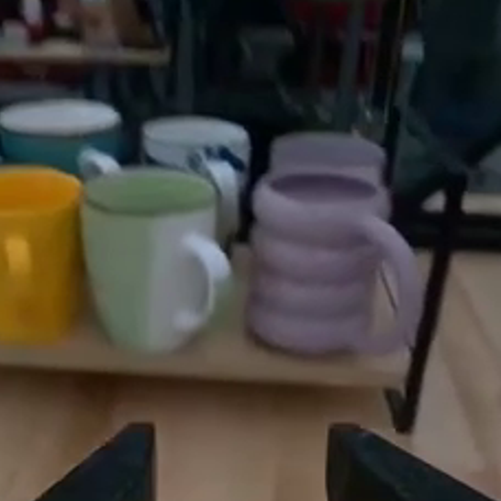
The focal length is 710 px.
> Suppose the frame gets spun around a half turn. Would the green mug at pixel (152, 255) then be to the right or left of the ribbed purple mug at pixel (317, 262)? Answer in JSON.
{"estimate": "right"}
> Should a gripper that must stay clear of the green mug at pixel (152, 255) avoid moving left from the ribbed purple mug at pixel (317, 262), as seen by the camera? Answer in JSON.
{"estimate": "yes"}
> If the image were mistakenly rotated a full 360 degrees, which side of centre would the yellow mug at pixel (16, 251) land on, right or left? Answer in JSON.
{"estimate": "left"}
